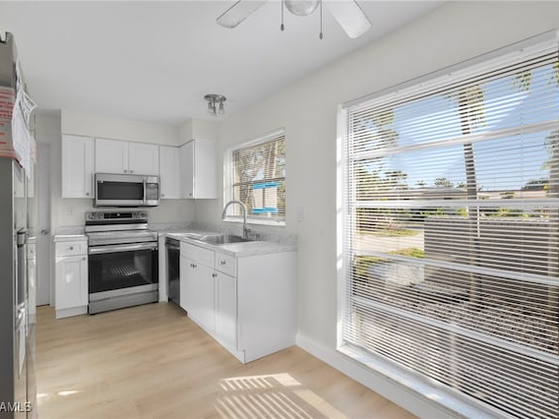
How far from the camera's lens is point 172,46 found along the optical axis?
2222 mm

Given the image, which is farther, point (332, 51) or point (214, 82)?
point (214, 82)

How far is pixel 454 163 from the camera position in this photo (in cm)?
179

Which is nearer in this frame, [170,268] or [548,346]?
[548,346]

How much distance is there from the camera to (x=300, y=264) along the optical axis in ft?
9.18

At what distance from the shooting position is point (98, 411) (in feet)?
6.31

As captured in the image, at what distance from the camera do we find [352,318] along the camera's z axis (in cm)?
241

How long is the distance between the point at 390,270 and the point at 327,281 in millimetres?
561

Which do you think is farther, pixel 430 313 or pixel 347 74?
pixel 347 74

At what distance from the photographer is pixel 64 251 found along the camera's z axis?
3.47m

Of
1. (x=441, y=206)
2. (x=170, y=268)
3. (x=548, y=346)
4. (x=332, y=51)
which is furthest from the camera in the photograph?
(x=170, y=268)

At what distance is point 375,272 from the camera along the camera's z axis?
2.25 metres

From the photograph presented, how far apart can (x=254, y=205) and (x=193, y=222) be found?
164 centimetres

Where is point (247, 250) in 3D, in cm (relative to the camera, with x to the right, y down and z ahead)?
(-26, 33, 256)

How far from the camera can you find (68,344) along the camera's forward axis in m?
2.84

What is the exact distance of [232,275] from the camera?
250 cm

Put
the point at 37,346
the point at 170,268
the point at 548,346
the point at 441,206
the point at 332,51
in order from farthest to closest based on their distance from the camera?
the point at 170,268
the point at 37,346
the point at 332,51
the point at 441,206
the point at 548,346

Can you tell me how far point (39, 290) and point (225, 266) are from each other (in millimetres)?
2947

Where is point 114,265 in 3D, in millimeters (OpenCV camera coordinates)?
(-1946, 656, 3691)

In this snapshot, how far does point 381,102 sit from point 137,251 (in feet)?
10.5

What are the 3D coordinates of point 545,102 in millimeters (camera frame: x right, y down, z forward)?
(1232, -494, 1454)

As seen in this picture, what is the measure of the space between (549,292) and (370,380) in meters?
1.23

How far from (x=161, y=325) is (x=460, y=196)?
3.00m
